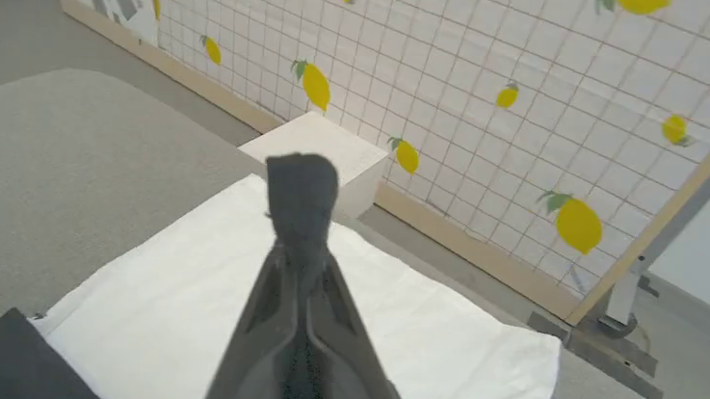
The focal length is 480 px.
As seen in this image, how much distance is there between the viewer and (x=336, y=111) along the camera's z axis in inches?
40.58

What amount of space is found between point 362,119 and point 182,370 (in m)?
0.745

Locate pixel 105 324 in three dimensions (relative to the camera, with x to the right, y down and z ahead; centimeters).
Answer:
(-19.1, 9.6, 33.9)

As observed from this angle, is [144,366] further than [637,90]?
No

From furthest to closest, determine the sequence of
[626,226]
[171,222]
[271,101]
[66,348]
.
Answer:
[271,101] → [626,226] → [171,222] → [66,348]

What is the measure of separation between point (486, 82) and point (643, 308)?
0.561 meters

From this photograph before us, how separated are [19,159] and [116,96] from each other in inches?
6.68

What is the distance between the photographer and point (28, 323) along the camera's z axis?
31.4cm

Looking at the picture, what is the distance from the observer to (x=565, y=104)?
2.542 ft

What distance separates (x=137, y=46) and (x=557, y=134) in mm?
1147

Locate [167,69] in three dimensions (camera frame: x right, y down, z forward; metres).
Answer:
(-0.535, -0.372, 1.308)

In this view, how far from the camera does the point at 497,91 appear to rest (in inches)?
32.36

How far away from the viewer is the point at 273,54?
41.65 inches

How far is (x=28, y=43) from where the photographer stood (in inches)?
52.93

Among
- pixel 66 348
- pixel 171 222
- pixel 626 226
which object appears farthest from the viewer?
pixel 626 226

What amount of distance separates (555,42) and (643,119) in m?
0.160

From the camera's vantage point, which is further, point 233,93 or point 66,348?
point 233,93

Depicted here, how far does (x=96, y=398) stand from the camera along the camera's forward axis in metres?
0.292

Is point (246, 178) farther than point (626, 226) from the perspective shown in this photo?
No

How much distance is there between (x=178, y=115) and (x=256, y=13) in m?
0.534

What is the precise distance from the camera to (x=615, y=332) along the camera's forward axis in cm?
91.6

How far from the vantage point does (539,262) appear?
35.84 inches

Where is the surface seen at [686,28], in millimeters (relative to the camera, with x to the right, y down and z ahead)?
(409, -213, 655)
